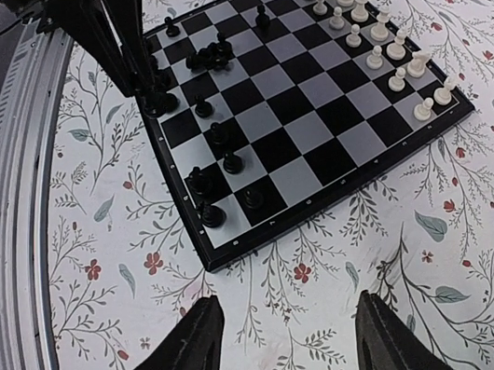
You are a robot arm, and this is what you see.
How big is the sideways gap from the hand to the small black pawn at <232, 161>, and which way? Report lengths in centimeters. -> From here, 4.1 cm to the left.
My fingers vs the board at <317, 126>: how far apart, left to right? Report lengths in centimeters. -> Just about 2.9 cm to the right.
